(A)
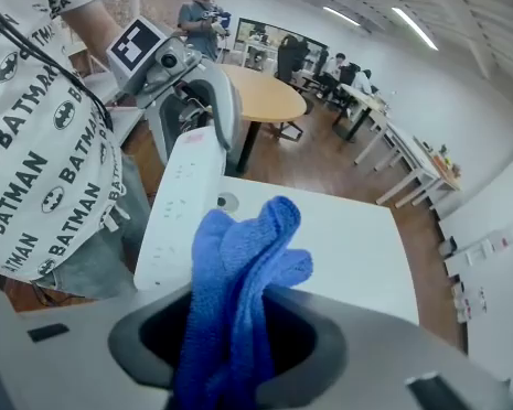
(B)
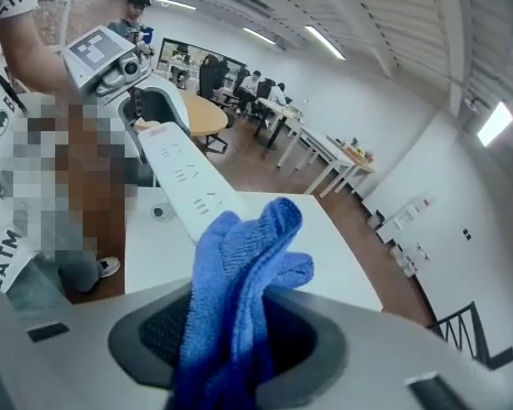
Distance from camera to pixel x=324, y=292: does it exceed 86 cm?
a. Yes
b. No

b. No

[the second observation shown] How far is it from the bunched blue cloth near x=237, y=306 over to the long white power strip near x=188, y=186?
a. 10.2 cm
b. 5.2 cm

a. 10.2 cm

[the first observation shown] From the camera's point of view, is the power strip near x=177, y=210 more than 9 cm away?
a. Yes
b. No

a. Yes

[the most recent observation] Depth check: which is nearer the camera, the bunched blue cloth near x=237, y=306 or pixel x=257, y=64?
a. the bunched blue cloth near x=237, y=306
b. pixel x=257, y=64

a. the bunched blue cloth near x=237, y=306

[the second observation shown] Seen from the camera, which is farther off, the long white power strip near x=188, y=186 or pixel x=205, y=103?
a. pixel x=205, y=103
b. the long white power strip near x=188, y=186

a. pixel x=205, y=103

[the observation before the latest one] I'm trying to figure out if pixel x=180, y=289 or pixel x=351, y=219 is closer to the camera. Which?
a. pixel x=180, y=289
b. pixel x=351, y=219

a. pixel x=180, y=289

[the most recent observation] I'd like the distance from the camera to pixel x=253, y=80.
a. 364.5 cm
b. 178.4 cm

a. 364.5 cm

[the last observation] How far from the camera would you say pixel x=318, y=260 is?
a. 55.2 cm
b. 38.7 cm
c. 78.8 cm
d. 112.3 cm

a. 55.2 cm

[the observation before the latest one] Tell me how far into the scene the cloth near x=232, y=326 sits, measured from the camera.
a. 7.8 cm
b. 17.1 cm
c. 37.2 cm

a. 7.8 cm

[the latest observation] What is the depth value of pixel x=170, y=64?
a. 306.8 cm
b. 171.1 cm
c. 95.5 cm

a. 306.8 cm

